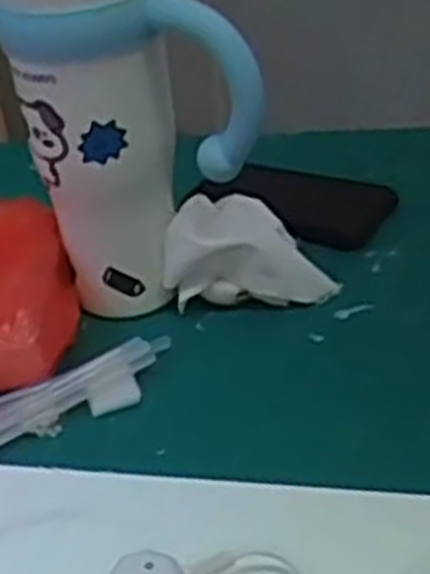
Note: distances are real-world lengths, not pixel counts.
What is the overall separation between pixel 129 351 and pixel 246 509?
0.516ft

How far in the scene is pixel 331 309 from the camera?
2.254ft

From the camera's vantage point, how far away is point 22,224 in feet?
2.213

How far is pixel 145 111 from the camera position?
0.630 metres

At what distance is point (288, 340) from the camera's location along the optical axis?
0.684 metres

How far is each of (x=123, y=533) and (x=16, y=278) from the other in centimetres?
19.5

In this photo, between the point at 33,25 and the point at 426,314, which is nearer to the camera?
the point at 33,25

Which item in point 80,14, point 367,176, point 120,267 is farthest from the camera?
point 367,176

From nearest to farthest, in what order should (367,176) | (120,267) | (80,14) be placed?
(80,14)
(120,267)
(367,176)

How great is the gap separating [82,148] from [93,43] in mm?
60

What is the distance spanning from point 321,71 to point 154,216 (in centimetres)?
77.3

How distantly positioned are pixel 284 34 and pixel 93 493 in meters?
0.891

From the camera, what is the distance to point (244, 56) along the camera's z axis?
0.583 meters

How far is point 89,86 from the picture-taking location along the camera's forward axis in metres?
0.609

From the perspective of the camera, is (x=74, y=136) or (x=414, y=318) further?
(x=414, y=318)

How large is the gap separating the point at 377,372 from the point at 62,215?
230 millimetres

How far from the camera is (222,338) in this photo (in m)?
0.685

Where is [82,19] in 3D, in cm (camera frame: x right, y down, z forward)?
(-7.4, -14.8, 59.5)

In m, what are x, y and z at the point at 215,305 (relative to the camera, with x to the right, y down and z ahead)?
(0.000, 0.013, 0.699)

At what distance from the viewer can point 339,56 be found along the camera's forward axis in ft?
4.363

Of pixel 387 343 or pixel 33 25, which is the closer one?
pixel 33 25

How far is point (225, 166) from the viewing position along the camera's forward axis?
0.633 meters

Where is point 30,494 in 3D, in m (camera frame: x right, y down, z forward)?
(-0.099, 0.111, 0.551)
